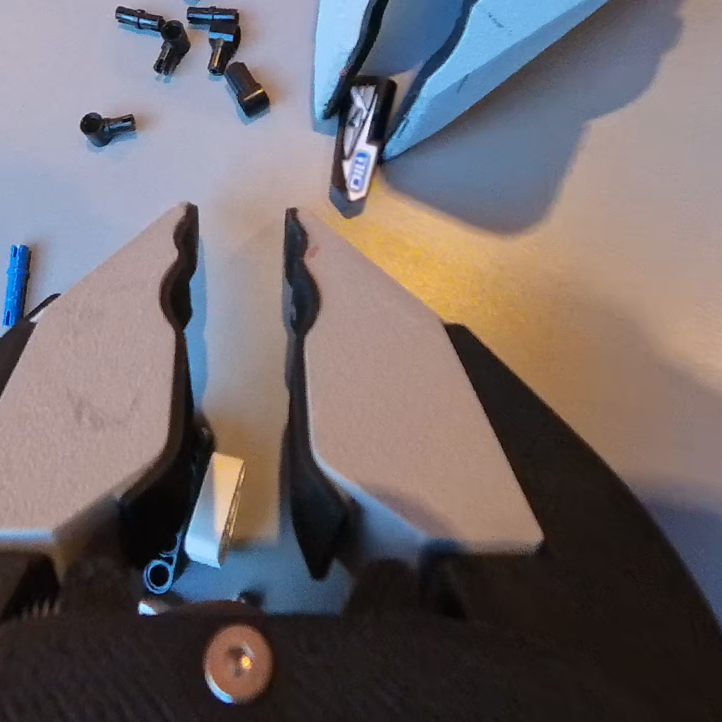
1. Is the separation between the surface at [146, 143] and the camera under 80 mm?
No
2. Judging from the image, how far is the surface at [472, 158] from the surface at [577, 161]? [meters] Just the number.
0.027
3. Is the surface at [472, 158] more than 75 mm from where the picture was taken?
Yes
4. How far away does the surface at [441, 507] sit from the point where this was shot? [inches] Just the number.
2.9
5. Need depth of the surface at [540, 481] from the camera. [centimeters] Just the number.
7.9
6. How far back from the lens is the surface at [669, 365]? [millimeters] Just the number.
157
